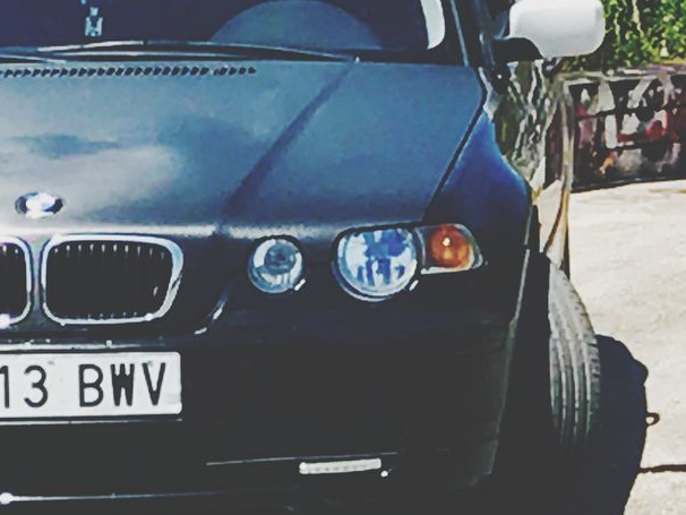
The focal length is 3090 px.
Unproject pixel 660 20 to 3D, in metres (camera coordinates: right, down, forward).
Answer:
(1.69, -1.26, 16.48)

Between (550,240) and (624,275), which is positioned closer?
(550,240)

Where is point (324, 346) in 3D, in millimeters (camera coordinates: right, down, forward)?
(-34, 162, 5590)

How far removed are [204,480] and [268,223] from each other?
1.59 feet

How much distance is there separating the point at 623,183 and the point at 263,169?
9430 millimetres

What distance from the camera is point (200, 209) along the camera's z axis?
18.5ft

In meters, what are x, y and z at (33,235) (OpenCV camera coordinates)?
(-0.56, -0.04, 5.60)

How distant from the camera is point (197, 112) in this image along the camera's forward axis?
6.05 m

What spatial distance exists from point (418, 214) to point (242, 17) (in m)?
1.19

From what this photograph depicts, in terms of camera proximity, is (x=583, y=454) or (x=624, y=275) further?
(x=624, y=275)

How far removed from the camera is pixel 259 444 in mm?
5642

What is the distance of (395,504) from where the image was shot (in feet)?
19.0

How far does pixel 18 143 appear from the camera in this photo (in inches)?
233

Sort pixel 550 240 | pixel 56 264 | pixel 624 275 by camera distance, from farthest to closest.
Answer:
pixel 624 275 > pixel 550 240 > pixel 56 264

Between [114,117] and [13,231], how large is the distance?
0.51 m

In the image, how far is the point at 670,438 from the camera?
7704mm

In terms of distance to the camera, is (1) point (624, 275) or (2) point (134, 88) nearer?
(2) point (134, 88)

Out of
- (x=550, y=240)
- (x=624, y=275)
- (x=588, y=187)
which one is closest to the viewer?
(x=550, y=240)

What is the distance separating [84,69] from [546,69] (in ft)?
5.86

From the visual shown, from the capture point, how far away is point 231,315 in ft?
18.3

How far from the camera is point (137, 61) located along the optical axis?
651 centimetres

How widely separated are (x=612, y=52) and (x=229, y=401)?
10704 mm

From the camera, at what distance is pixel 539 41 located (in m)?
6.90
